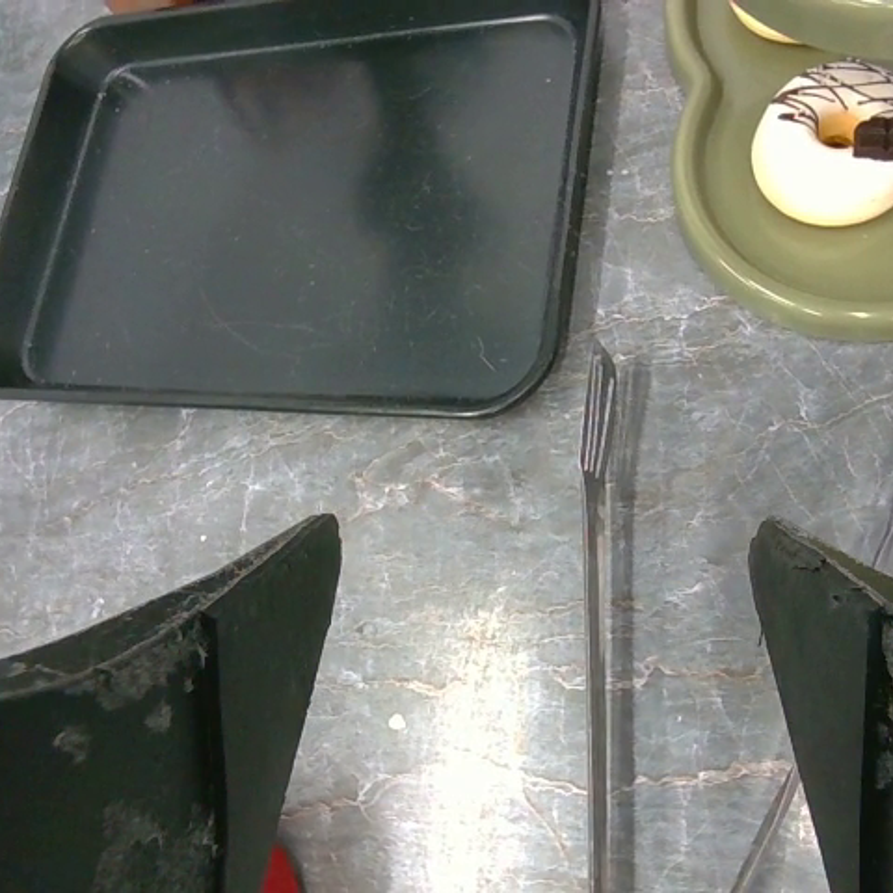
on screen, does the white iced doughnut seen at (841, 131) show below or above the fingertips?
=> In the image, the white iced doughnut seen at (841, 131) is above the fingertips.
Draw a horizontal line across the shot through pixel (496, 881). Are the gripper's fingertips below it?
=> No.
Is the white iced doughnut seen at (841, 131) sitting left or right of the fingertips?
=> The side of the gripper that the white iced doughnut seen at (841, 131) is on is the right.
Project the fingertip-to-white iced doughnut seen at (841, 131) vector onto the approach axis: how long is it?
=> The along-axis distance from the fingertips to the white iced doughnut seen at (841, 131) works out to 200 mm.
